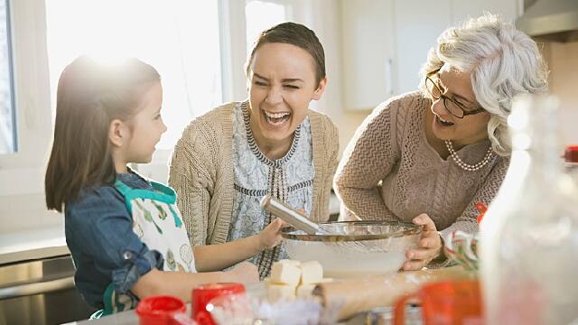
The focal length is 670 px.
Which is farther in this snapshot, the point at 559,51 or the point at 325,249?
the point at 559,51

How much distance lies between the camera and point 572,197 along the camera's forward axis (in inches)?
23.0

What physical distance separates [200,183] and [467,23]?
0.81 m

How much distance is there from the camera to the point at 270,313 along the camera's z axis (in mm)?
766

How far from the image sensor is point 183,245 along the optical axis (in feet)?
4.46

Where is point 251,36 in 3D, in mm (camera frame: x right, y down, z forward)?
(-208, -700, 3742)

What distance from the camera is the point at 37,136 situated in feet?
9.13

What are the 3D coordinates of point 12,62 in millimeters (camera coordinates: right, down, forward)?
(-1108, -399, 2695)

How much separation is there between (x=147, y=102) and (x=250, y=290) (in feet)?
1.41

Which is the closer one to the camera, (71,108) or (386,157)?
(71,108)

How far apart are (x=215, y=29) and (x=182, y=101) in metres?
0.47

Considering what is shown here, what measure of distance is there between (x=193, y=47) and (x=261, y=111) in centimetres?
194

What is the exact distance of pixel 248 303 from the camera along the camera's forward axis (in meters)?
0.78

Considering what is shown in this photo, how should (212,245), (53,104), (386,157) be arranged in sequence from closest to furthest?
(212,245), (386,157), (53,104)

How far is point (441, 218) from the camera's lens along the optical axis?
1846mm

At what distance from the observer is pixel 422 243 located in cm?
123

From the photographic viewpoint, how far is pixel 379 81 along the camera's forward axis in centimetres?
381

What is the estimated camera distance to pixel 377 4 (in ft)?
12.4

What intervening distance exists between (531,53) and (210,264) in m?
0.94

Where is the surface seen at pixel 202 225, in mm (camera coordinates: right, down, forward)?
(-208, 152, 1626)

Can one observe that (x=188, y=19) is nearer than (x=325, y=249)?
No

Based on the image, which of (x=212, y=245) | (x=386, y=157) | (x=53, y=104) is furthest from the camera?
(x=53, y=104)

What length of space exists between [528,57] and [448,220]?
0.48 meters
